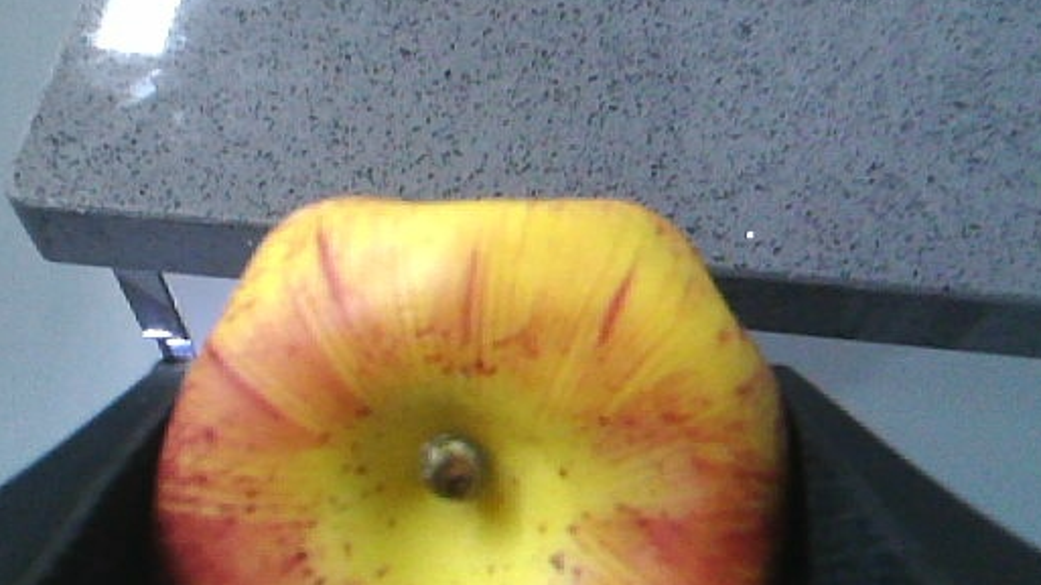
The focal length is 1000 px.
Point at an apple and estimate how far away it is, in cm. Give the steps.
Location: (471, 464)
Edge pixels: (163, 450), (784, 450)
Size in pixels = 784 − 163 = 621 px
Physical size ≈ 5.8 cm
Distance from the camera = focal length × physical size / size in pixels = 1000 × 5.8 / 621 = 9.3 cm
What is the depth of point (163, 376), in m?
0.10
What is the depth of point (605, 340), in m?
0.09
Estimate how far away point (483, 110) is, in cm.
36.9
